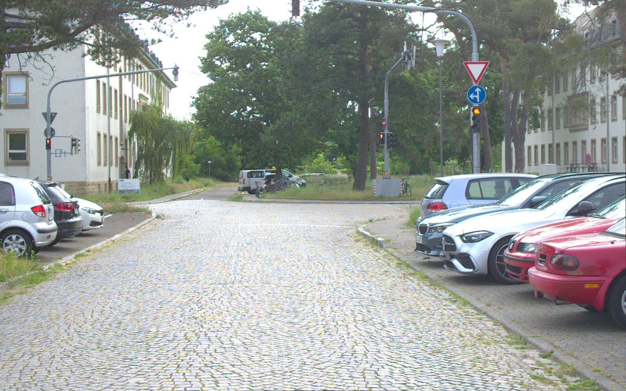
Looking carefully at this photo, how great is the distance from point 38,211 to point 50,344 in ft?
32.2

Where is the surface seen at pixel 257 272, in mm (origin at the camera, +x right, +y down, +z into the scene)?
(-789, 1182, 16445)

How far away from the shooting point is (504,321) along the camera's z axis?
1172 centimetres

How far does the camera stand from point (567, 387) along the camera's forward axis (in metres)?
8.32

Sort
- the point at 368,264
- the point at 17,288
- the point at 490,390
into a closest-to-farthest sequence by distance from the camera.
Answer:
the point at 490,390
the point at 17,288
the point at 368,264

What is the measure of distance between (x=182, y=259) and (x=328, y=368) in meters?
10.7

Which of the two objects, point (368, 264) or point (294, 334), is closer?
point (294, 334)

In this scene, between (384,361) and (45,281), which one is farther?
(45,281)

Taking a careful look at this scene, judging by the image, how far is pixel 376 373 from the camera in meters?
8.61

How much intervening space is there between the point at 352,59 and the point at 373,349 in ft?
181

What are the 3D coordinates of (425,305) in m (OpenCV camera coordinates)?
(1.33, 1.31, 12.99)

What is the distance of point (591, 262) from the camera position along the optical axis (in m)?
10.7

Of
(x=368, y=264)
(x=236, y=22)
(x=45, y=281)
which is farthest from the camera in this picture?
(x=236, y=22)

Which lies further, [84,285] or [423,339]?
[84,285]

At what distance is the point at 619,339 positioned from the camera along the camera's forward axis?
1041 cm

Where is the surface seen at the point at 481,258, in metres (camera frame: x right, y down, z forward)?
(2.31, 0.90, 15.14)

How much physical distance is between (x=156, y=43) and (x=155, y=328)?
27586mm

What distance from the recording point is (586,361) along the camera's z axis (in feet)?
30.4

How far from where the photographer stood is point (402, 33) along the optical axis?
57.6 metres

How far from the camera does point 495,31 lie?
2110 inches

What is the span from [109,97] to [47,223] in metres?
55.5

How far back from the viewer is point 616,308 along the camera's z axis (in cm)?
1106

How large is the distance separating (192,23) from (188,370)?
3231 cm
